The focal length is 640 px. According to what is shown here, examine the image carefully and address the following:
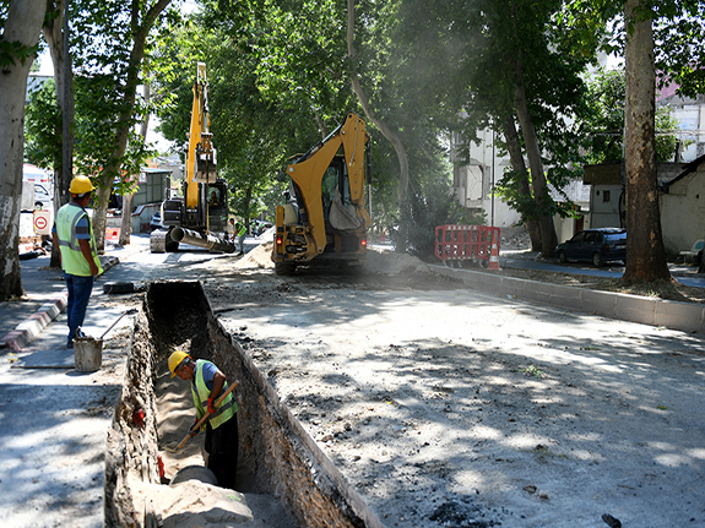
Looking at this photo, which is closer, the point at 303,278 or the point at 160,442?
the point at 160,442

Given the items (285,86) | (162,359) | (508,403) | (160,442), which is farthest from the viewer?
(285,86)

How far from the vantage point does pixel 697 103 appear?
49.5m

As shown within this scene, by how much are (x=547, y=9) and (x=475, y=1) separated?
2.72 m

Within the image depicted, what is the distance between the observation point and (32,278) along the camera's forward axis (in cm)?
1396

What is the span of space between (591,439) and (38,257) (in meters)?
20.2

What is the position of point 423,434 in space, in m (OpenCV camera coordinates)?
(0.51, 1.23, 4.63)

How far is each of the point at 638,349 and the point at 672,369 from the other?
3.69 feet

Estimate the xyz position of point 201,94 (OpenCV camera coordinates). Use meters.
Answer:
(-4.86, -5.46, 20.79)

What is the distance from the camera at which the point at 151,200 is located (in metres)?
48.2

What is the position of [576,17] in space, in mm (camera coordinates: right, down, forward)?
(5383, -5911, 15322)

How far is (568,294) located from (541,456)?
860 centimetres

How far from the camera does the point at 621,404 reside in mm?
5265

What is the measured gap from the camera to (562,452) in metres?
4.20

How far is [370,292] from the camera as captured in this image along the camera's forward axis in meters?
13.5

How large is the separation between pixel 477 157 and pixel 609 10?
36976 mm

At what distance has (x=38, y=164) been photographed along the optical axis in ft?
56.1

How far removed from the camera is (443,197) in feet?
63.1

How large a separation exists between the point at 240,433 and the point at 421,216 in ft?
39.7

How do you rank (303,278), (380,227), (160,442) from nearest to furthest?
(160,442), (303,278), (380,227)

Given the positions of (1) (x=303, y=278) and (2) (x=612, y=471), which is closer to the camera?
(2) (x=612, y=471)

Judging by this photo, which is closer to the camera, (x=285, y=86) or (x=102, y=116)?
(x=102, y=116)

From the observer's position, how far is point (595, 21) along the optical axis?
14.1 metres
